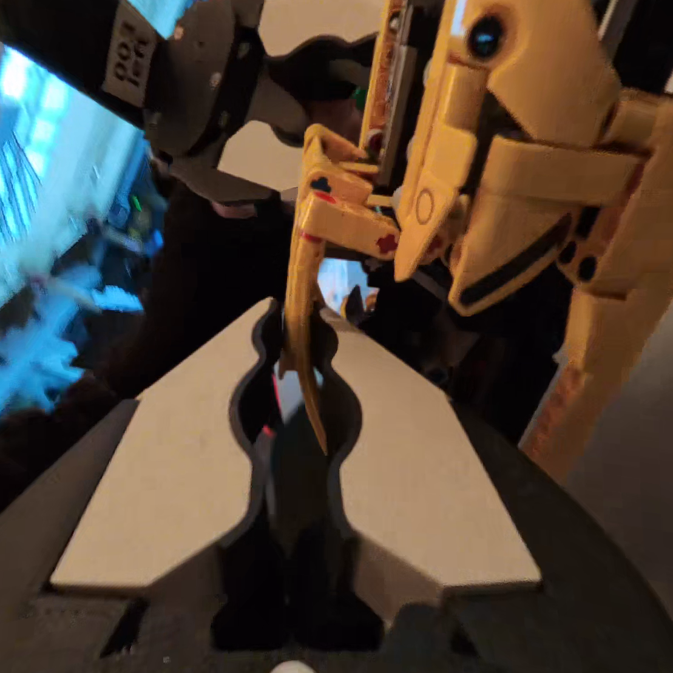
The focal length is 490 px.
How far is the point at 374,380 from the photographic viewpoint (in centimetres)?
10.1

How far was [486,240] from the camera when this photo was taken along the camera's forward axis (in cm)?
8.6

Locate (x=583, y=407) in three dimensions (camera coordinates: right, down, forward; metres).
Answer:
(0.053, 0.016, 0.109)

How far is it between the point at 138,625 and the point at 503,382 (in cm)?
10.5

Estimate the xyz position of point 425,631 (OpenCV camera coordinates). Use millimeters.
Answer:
(10, 35, 57)

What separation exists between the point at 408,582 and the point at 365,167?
10.3cm

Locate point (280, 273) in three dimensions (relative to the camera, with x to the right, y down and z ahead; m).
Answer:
(-0.045, -0.048, 0.377)

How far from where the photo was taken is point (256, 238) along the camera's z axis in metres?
0.350

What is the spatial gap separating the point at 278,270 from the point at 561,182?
30.6cm

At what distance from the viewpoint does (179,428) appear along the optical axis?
8.6 cm

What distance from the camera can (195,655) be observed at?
2.01 inches

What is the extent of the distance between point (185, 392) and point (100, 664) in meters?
0.052

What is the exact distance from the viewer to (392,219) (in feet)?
0.352

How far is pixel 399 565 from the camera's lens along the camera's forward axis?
0.065 metres

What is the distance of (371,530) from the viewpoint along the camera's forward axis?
0.229 ft

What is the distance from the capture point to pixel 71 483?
0.074 metres

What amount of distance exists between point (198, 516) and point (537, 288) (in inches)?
3.22
